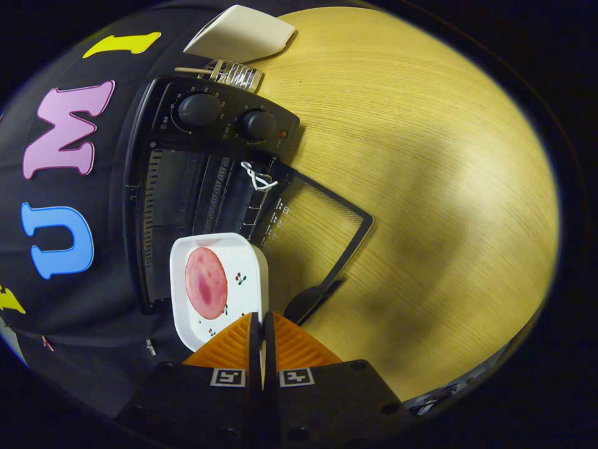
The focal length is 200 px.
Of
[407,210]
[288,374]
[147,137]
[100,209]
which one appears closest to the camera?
[288,374]

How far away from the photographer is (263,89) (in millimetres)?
278

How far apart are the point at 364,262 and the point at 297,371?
0.163 m

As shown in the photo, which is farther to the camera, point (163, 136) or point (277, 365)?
point (163, 136)

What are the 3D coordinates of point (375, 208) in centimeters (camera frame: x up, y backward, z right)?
(1.9, -19.8, 7.9)

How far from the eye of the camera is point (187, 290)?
8.20 inches

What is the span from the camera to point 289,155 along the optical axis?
25.7 centimetres

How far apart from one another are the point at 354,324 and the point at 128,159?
30.7cm

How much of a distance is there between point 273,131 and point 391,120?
12.9cm

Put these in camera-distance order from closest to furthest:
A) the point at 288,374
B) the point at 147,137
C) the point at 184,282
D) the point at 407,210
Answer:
the point at 288,374 < the point at 147,137 < the point at 407,210 < the point at 184,282

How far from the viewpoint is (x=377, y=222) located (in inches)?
7.77

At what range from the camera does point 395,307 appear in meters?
0.184

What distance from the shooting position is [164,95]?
10.7 centimetres

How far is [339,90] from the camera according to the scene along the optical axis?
0.657 feet

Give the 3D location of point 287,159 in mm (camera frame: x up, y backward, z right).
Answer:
(98, -259, -13)

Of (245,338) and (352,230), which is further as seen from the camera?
(352,230)

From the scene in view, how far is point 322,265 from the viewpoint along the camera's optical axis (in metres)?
0.238

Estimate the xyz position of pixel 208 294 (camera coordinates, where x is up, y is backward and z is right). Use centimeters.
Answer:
(-8.5, -18.7, -9.3)

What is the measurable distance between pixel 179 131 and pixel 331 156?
0.162m

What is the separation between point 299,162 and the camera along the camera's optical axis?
0.817 feet

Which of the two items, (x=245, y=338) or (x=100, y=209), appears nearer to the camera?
(x=245, y=338)

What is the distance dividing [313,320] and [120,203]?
2.210ft

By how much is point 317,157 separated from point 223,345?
0.758 ft
